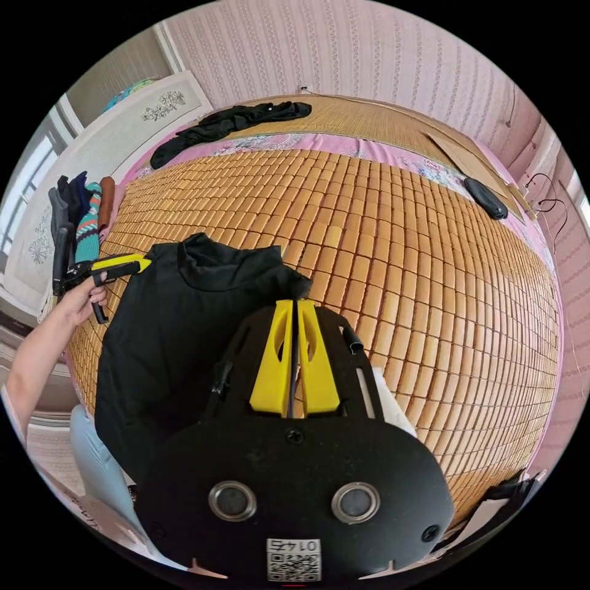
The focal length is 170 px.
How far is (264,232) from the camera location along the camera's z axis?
253mm

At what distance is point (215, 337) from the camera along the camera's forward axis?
21.3cm

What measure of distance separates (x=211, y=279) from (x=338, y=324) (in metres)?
0.20

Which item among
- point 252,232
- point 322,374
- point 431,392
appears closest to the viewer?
point 322,374

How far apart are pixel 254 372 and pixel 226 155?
57.8 centimetres

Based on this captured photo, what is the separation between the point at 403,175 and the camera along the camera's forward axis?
270mm

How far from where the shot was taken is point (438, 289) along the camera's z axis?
0.19 metres

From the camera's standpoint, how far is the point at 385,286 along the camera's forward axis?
0.21m

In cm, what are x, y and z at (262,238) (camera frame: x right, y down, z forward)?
(-5.1, -9.6, 25.0)

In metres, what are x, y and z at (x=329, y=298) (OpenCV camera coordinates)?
(0.042, -0.003, 0.209)

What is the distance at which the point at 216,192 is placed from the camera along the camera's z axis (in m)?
0.31

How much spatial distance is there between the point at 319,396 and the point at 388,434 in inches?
1.17

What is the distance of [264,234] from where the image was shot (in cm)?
25.1

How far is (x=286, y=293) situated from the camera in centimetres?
20.5

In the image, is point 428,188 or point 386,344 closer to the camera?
point 386,344

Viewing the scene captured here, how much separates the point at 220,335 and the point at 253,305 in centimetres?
6.0

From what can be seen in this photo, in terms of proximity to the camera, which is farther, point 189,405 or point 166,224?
point 166,224

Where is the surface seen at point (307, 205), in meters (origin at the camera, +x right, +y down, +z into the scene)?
(0.021, -0.158, 0.260)

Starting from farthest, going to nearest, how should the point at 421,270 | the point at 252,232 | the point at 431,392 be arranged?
the point at 252,232
the point at 421,270
the point at 431,392

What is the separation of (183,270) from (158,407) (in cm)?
22.6

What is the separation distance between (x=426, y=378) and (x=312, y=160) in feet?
1.48

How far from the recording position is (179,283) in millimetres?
245

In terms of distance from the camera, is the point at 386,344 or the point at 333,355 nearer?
the point at 333,355
